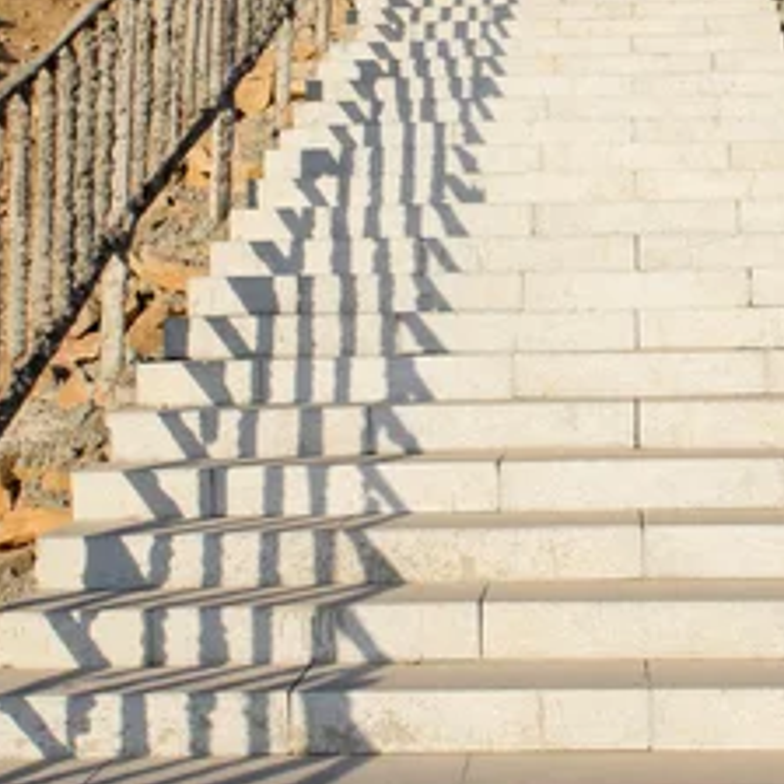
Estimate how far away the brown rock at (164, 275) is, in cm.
731.2
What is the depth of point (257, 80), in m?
10.531
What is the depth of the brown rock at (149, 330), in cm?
681.6
